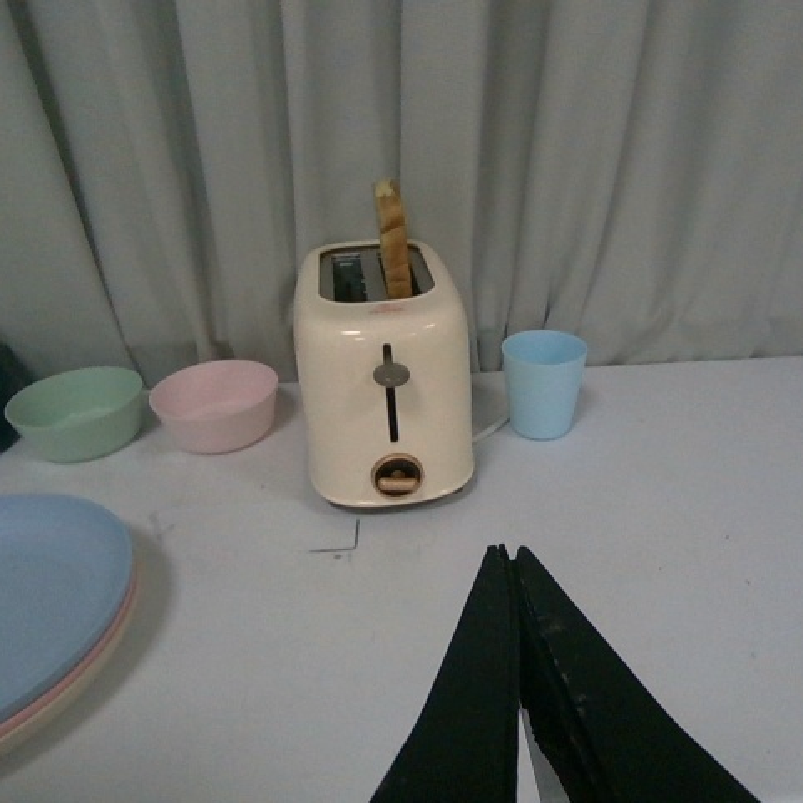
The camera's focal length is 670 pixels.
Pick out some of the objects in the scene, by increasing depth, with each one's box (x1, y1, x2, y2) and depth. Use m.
cream toaster: [294, 241, 473, 507]; 0.447 m
bread slice: [375, 179, 413, 299]; 0.503 m
light blue cup: [502, 330, 587, 440]; 0.582 m
green bowl: [5, 366, 144, 463]; 0.673 m
pink bowl: [149, 360, 278, 453]; 0.679 m

